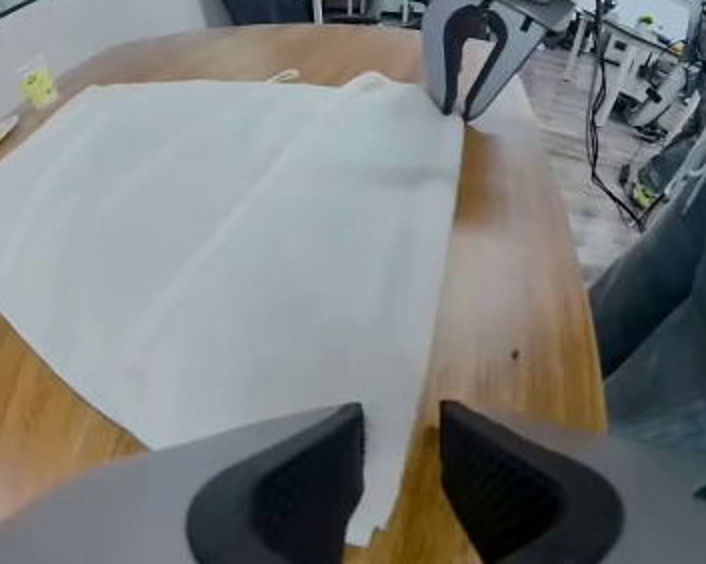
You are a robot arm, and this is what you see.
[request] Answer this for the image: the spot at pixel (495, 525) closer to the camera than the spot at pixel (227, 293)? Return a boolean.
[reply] True
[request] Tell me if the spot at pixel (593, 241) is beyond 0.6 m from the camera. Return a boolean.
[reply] True
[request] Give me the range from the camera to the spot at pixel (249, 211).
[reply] 0.176 m.
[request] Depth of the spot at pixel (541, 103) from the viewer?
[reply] 1.837 m or so.
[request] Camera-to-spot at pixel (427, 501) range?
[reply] 0.093 m.
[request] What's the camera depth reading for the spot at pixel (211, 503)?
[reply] That's 0.051 m.
